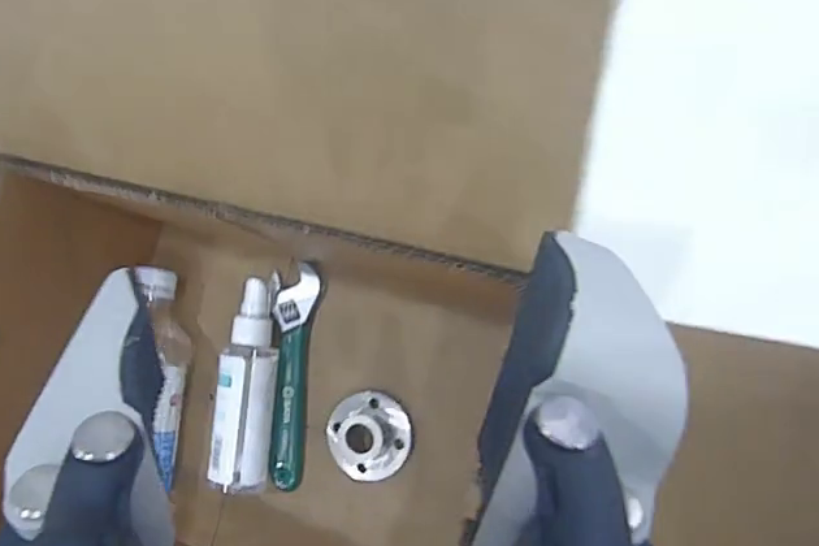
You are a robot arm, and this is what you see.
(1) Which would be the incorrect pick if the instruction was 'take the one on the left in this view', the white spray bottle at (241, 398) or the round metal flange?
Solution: the round metal flange
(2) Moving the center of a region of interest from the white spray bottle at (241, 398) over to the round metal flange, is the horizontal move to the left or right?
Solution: right
